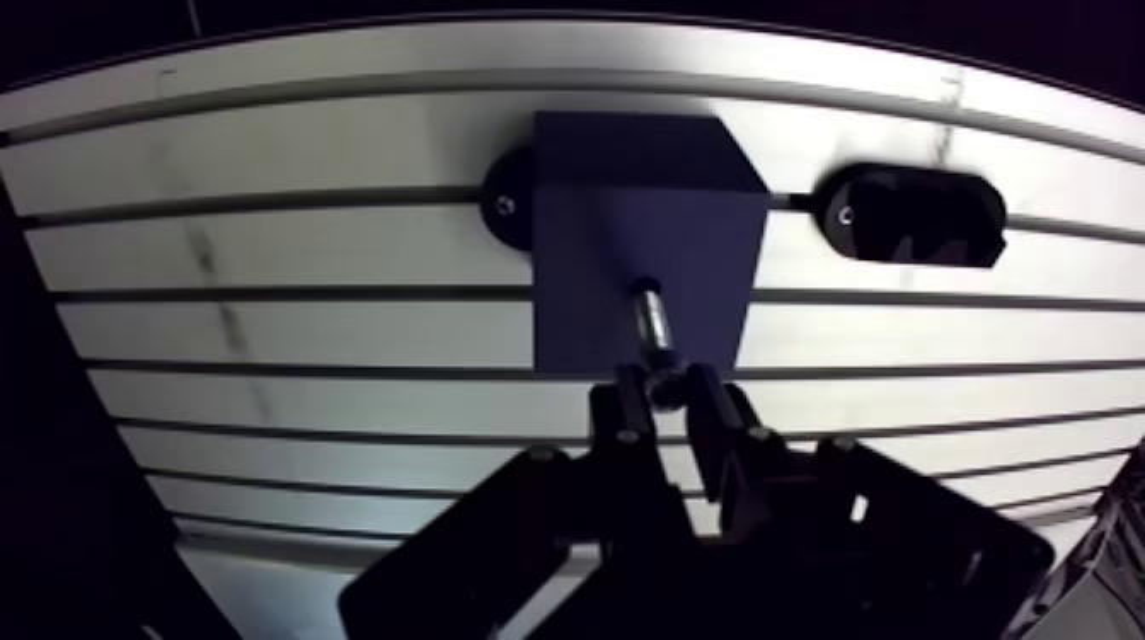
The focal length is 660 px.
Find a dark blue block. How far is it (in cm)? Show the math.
Location: (639, 222)
Edge pixels: (530, 241), (760, 246)
Apparent size = sqrt((760 - 530)**2 + (246 - 241)**2) = 230 px
Physical size ~ 7.4 cm
Depth = focal length * physical size / apparent size = 660 * 7.4 / 230 = 21.2 cm
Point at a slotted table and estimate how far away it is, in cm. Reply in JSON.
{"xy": [256, 324], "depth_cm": 31.3}
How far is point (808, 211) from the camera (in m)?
0.27
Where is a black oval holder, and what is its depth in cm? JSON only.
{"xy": [914, 213], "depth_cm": 24.4}
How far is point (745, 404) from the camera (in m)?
0.16
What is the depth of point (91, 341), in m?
0.32
